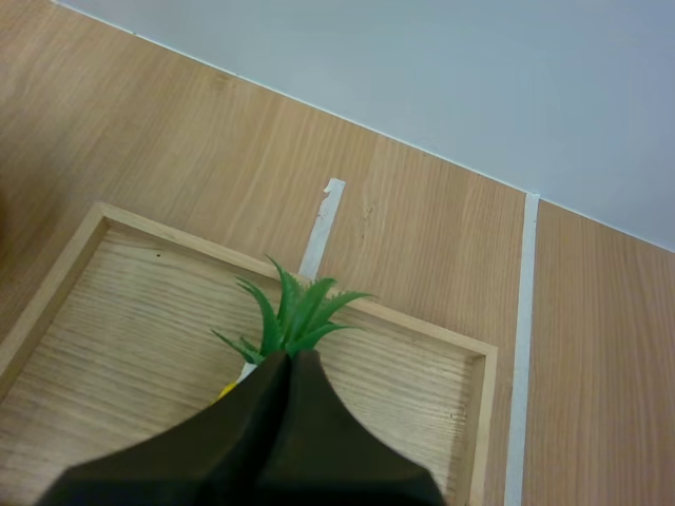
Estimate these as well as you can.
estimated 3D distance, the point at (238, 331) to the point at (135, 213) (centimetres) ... 10.4
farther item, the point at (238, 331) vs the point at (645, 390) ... point at (645, 390)
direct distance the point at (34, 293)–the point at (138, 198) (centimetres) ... 8.1
